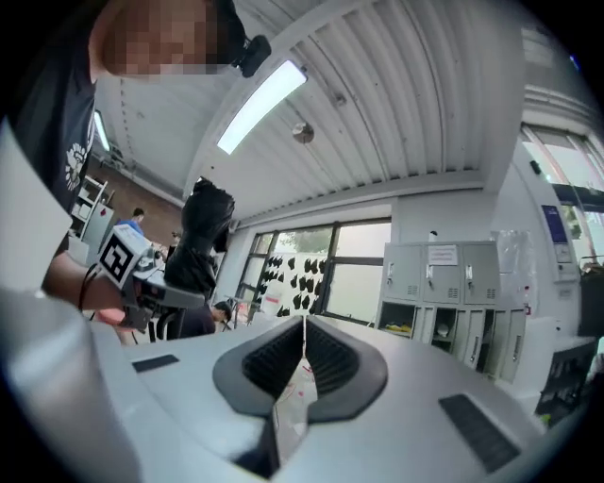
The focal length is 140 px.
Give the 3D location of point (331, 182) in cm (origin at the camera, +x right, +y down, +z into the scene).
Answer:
(43.6, -96.2, 209.4)

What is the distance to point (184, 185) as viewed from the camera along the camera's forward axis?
2.821 meters

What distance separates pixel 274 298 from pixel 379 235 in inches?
72.43

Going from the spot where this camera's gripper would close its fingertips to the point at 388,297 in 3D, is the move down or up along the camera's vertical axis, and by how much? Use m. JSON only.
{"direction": "down", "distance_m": 0.359}

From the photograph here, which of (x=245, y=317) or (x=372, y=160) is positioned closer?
(x=372, y=160)

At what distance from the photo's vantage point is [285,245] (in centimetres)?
321.0

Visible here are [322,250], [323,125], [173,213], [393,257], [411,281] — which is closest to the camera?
[411,281]

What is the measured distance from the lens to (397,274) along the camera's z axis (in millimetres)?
987

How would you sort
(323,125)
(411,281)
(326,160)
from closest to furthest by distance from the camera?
1. (411,281)
2. (323,125)
3. (326,160)

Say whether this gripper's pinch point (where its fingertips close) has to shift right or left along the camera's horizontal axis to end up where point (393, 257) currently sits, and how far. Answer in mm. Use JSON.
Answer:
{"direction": "right", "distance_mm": 744}

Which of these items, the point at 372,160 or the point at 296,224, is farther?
the point at 296,224

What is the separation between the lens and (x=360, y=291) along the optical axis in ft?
6.098

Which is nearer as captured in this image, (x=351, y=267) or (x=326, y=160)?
(x=326, y=160)

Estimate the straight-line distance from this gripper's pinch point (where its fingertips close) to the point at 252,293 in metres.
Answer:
3.642

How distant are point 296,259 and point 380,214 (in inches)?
67.82

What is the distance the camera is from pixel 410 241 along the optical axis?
1431 millimetres

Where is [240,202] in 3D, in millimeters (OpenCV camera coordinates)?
(-1579, -1041, 3291)

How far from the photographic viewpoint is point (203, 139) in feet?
4.576

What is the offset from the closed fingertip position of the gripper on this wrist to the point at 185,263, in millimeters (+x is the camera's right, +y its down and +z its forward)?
(-187, -21, 87)

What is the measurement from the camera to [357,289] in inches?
74.83

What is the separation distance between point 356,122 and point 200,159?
226.5 cm

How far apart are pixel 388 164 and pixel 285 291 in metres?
2.310

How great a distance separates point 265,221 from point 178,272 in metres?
3.448

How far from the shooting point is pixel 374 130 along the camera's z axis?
1.189 m

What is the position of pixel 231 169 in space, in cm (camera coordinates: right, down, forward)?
(-130.8, -136.1, 225.2)

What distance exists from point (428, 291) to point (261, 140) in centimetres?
241.2

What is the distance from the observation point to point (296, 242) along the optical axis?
301.5 centimetres
